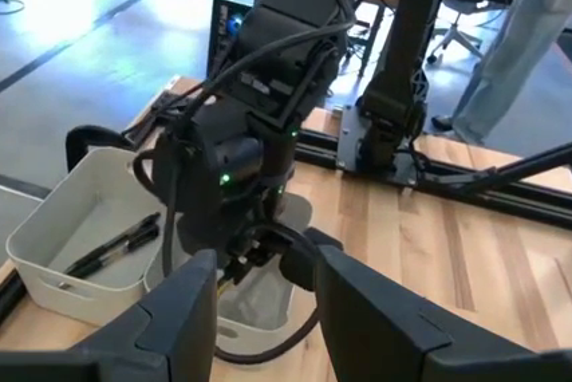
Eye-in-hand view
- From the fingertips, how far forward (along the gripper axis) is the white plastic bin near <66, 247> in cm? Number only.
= 35.9
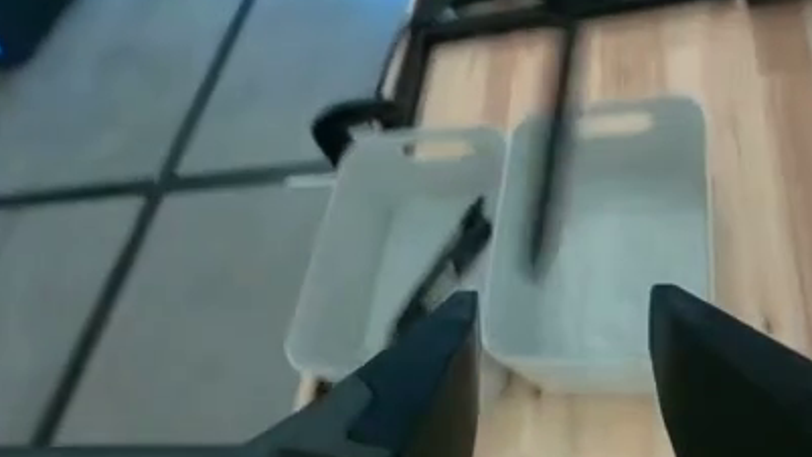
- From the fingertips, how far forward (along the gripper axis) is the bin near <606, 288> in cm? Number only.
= 33.1
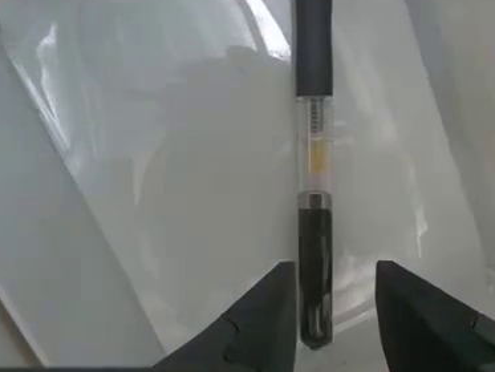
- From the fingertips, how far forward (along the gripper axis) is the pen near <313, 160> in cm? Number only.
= 4.3
